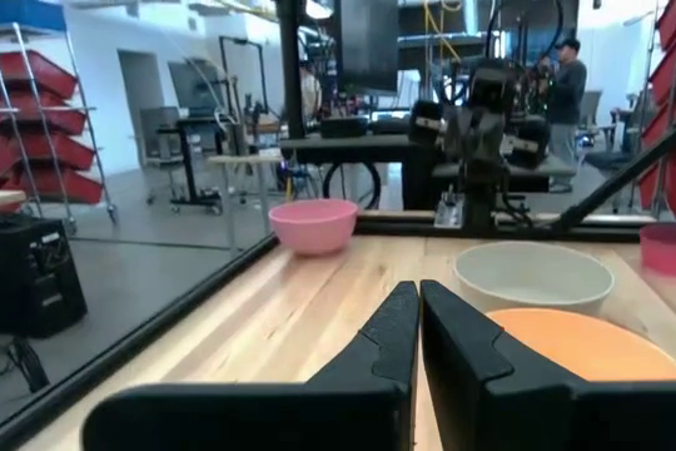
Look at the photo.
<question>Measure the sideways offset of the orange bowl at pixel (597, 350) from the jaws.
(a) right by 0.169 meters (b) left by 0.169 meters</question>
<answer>a</answer>
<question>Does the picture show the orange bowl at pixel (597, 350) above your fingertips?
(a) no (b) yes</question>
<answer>a</answer>
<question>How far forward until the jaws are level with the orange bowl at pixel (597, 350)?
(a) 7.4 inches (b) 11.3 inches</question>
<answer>a</answer>
